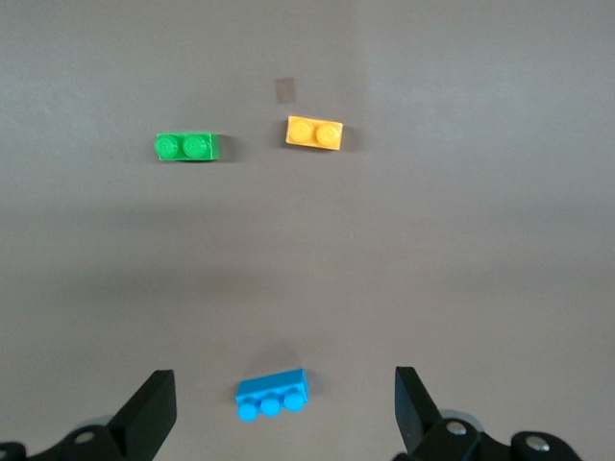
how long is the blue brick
3.9 in
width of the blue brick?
2.2 in
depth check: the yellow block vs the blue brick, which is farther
the blue brick
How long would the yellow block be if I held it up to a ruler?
2.4 in
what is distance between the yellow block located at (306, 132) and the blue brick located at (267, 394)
13.7 in
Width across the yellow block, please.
1.2 in
